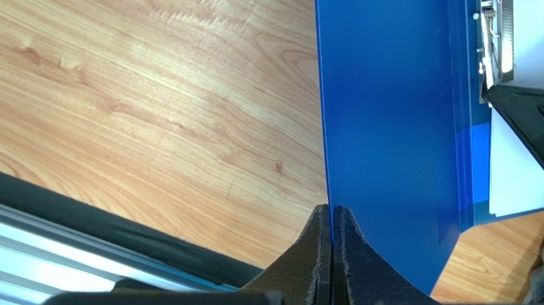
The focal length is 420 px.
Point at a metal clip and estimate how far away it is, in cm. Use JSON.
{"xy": [493, 17], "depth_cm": 30.2}
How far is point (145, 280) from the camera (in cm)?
33.5
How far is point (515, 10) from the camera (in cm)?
30.3
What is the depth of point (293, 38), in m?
0.286
